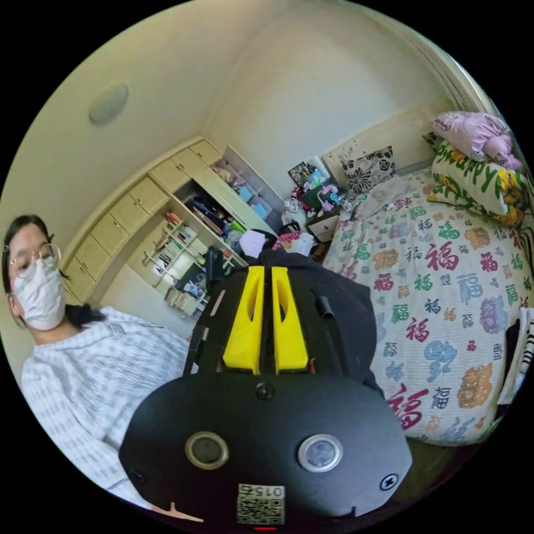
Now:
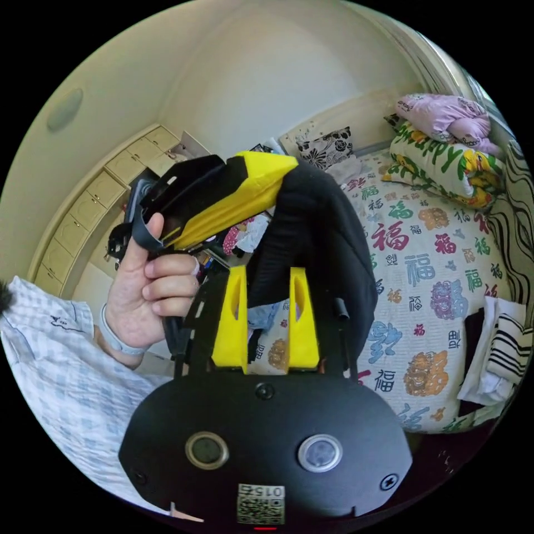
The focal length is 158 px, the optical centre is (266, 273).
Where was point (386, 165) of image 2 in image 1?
[429, 185]
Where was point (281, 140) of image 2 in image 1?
[324, 158]
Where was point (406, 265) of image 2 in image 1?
[458, 284]
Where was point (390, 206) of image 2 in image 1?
[439, 226]
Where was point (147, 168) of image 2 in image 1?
[191, 180]
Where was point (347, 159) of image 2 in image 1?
[391, 178]
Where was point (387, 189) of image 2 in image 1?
[433, 210]
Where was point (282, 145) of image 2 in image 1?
[325, 163]
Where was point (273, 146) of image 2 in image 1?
[317, 165]
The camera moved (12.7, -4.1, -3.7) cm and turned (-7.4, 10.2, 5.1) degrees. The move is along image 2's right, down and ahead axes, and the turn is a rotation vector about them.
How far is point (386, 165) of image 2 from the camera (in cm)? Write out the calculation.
Same point in image 1: (429, 185)
Lens distortion: too large to triangulate
Estimated depth ≈ 82.6 cm
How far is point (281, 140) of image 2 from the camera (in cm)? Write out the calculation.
Same point in image 1: (324, 158)
Lens distortion: too large to triangulate
Estimated depth ≈ 143.6 cm
